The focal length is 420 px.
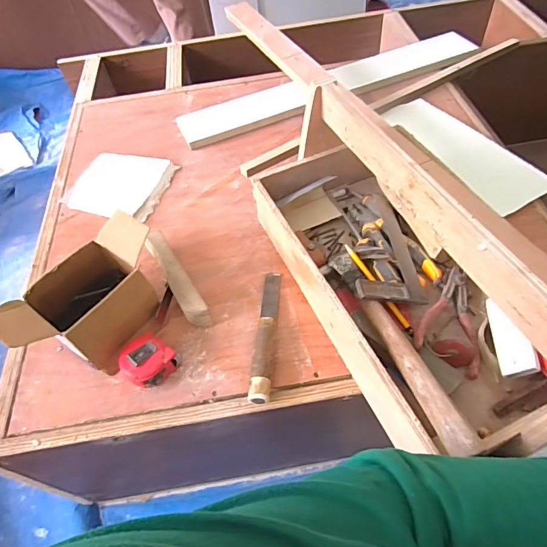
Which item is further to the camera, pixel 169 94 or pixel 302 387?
pixel 169 94

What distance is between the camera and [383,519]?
248mm

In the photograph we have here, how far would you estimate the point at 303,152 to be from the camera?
26.00 inches

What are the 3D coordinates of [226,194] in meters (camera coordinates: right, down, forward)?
(-0.085, -0.143, 0.760)

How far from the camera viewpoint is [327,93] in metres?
0.575

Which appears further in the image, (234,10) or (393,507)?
(234,10)

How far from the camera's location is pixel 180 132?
2.868 ft

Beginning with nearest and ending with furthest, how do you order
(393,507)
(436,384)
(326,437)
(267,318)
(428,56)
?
(393,507), (436,384), (267,318), (326,437), (428,56)

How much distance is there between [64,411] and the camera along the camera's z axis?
0.547m

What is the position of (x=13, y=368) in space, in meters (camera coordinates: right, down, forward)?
(-0.360, 0.132, 0.590)

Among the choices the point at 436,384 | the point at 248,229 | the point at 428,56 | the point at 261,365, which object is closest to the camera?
the point at 436,384

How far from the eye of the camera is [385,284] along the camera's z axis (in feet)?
1.769

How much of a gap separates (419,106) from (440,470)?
758mm

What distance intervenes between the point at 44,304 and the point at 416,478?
0.484m

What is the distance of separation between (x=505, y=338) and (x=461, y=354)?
5.2cm

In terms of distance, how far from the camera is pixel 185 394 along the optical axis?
0.547 metres

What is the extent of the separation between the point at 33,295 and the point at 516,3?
1330 millimetres

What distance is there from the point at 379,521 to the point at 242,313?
1.279ft

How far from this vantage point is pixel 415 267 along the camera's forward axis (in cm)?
58.3

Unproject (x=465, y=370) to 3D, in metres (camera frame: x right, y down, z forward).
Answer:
(0.238, 0.120, 0.517)

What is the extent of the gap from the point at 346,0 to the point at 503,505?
5.855ft

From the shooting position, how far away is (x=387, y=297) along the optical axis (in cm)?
52.3

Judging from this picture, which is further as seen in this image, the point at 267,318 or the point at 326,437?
the point at 326,437
